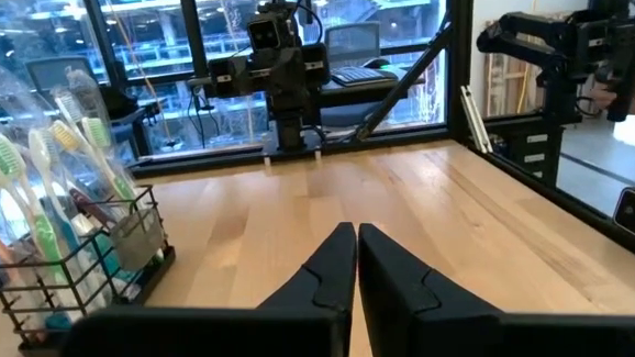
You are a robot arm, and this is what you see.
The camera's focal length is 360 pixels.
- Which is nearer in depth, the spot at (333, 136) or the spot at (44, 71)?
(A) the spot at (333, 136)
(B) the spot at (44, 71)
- (A) the spot at (333, 136)
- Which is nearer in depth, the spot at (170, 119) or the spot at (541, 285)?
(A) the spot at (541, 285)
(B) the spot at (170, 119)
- (A) the spot at (541, 285)
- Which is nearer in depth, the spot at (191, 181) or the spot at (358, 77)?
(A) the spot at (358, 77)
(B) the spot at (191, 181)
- (B) the spot at (191, 181)
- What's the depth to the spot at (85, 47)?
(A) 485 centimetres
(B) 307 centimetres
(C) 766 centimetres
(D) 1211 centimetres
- (B) 307 centimetres
